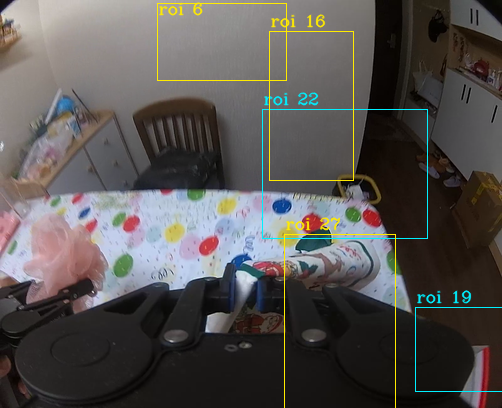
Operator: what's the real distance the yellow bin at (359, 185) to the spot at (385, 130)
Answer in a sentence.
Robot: The straight-line distance between the yellow bin at (359, 185) and the spot at (385, 130) is 1463 mm.
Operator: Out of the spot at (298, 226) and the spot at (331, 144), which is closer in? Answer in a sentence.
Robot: When the spot at (298, 226) and the spot at (331, 144) are compared by distance to the camera, the closer is the spot at (298, 226).
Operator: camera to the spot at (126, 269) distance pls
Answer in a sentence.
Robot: In camera coordinates, the spot at (126, 269) has a depth of 372 mm.
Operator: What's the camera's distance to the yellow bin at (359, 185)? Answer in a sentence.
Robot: The photo places the yellow bin at (359, 185) at a depth of 1148 mm.
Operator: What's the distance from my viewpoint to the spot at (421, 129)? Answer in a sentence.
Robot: The camera is separated from the spot at (421, 129) by 1791 mm.
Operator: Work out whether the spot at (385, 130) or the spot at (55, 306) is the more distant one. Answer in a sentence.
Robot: Seen from the camera, of the spot at (385, 130) and the spot at (55, 306) the further one is the spot at (385, 130).
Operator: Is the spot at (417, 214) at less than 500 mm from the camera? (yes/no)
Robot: No.
